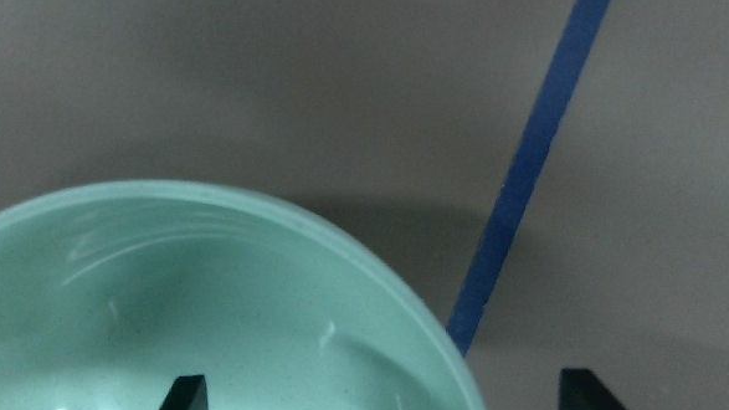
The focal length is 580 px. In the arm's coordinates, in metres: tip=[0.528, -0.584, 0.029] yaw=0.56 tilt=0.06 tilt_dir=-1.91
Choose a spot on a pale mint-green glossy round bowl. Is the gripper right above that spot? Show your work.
Pale mint-green glossy round bowl: at (181, 301)
Where the gripper would land: (377, 349)
Error right in the picture ~ -0.062 m
Error up in the picture ~ 0.016 m
Picture right, in the arm's axes = (cos(yaw), sin(yaw)) = (cos(0.56), sin(0.56)) = (0.847, 0.531)
Picture up, in the arm's axes = (-sin(yaw), cos(yaw)) = (-0.531, 0.847)
Move = error right * picture right + error up * picture up = -0.062 * (0.847, 0.531) + 0.016 * (-0.531, 0.847) = (-0.061, -0.019) m
Goal = tip + move = (0.528, -0.584) + (-0.061, -0.019) = (0.467, -0.603) m
Length of the move = sqrt((-0.061)**2 + (-0.019)**2) = 0.064 m
Lined up (within 0.02 m)? 0.064 >= 0.02, so no
